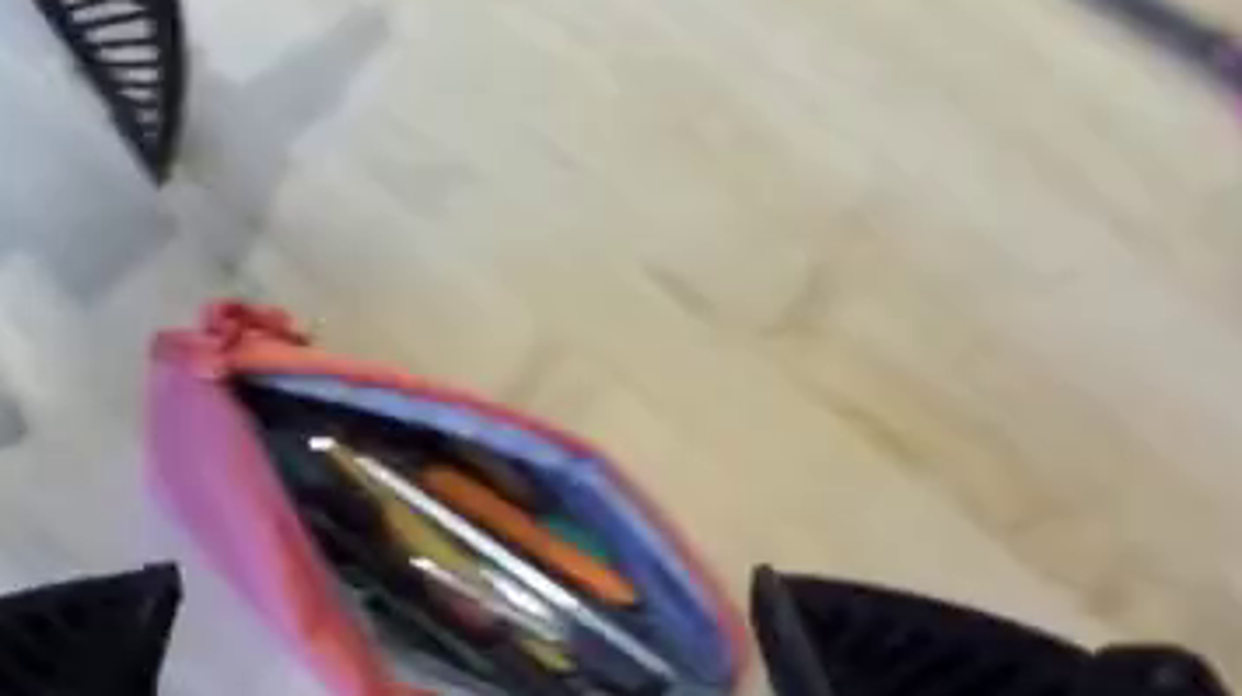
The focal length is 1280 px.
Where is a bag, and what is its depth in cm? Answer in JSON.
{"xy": [495, 603], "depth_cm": 42.9}
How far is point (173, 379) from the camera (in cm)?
40.3
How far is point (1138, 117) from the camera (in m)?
0.505
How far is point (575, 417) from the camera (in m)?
0.478
